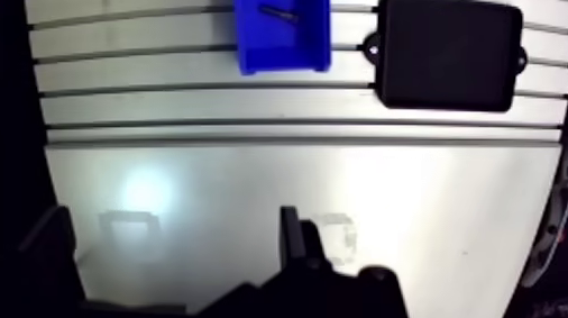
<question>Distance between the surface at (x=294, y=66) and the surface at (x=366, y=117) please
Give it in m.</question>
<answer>About 0.133 m apart.</answer>
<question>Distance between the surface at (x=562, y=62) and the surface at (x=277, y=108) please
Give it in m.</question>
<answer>About 0.443 m apart.</answer>
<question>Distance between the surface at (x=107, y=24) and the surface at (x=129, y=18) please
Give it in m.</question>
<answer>About 0.032 m apart.</answer>
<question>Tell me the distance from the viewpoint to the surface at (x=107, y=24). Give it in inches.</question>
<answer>Roughly 19.8 in.</answer>
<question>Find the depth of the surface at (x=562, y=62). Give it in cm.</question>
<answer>Approximately 54.3 cm.</answer>
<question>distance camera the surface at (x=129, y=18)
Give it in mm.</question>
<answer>Depth: 504 mm.</answer>
